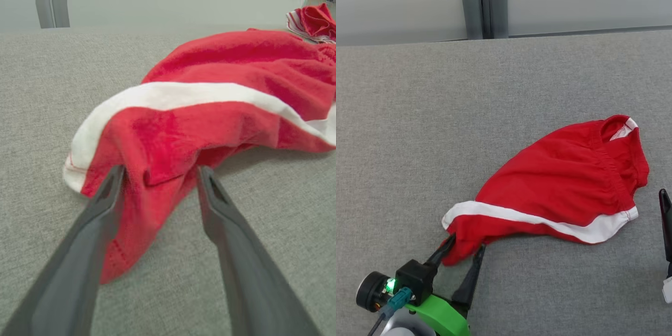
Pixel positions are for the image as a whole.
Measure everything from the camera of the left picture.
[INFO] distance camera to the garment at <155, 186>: 10.8 centimeters
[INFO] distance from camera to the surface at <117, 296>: 10.9 centimeters
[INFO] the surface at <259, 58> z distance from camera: 18.0 centimeters
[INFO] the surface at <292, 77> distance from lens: 16.9 centimeters
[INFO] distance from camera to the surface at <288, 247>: 14.4 centimeters
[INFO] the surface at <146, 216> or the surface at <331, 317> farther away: The surface at <331, 317>
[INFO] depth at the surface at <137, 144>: 10.6 centimeters
